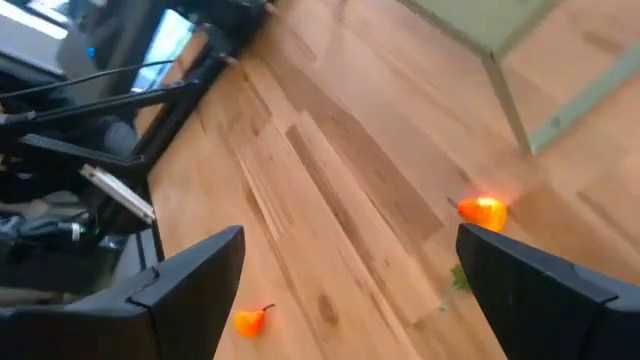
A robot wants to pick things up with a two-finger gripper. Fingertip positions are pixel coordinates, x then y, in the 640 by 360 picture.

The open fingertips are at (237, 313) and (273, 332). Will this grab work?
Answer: Yes

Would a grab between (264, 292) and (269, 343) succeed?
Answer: No

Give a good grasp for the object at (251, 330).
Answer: [[253, 339], [257, 303]]

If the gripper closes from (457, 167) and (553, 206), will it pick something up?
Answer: No

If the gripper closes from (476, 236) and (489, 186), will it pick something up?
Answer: Yes

